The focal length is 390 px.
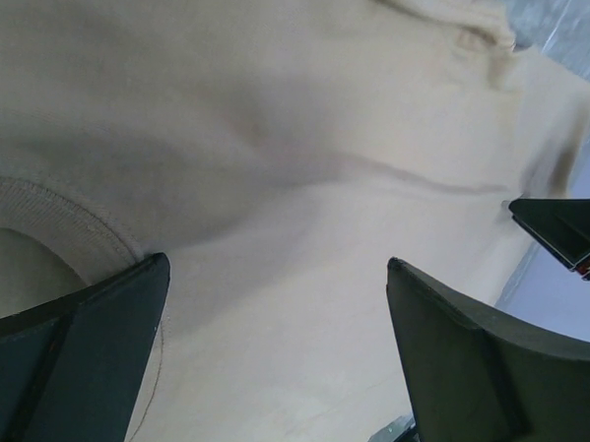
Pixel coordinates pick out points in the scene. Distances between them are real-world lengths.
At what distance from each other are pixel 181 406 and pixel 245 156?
136 millimetres

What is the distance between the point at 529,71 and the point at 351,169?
18.8cm

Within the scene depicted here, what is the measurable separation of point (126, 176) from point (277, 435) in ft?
0.828

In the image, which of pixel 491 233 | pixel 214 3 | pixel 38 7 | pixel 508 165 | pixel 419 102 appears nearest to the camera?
pixel 38 7

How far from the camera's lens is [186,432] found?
0.211 m

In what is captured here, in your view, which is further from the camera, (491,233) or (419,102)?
(491,233)

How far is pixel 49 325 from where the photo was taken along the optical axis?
0.259 feet

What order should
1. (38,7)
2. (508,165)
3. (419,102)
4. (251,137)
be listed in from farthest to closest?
1. (508,165)
2. (419,102)
3. (251,137)
4. (38,7)

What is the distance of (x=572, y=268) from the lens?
13.46 inches

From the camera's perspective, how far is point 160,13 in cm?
10.8

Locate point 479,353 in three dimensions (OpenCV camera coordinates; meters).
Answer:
(0.036, 0.026, 0.076)

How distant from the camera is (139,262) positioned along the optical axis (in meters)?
0.132

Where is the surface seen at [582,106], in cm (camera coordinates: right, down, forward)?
(31.0, -12.3, 41.4)

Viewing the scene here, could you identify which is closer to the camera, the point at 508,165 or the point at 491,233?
the point at 508,165

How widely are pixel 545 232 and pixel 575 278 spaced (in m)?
0.373

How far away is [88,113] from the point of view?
0.353 feet

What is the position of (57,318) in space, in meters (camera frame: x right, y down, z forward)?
(-0.052, 0.021, 0.083)

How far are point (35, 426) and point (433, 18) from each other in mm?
212

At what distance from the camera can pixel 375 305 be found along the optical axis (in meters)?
0.300

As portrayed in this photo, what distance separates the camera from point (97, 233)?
124mm

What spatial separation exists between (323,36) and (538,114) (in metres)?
0.282

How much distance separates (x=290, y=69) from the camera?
0.477 feet

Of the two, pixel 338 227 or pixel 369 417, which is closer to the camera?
pixel 338 227
